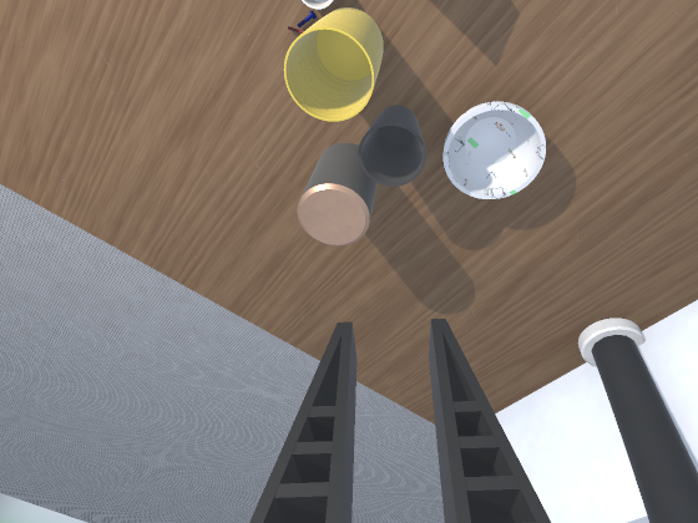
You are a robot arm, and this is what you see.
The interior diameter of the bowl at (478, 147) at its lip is 10 centimetres.
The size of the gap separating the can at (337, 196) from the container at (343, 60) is 7 centimetres.
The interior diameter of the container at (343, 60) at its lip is 7 centimetres.
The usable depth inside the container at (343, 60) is 11 centimetres.
